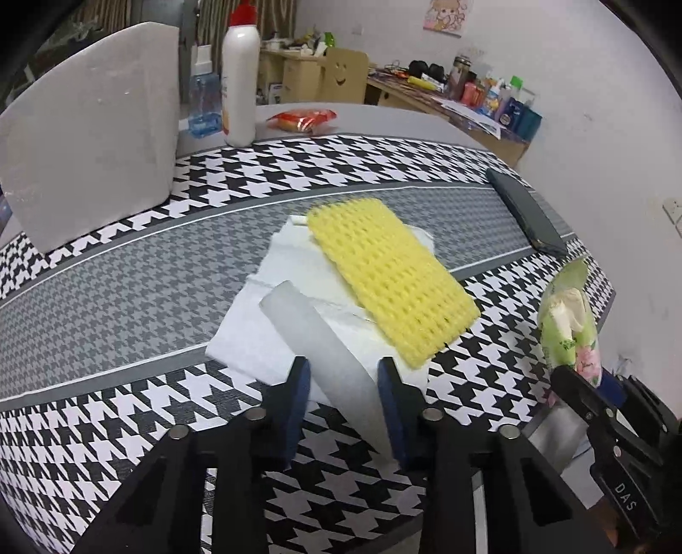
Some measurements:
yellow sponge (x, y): 388,277
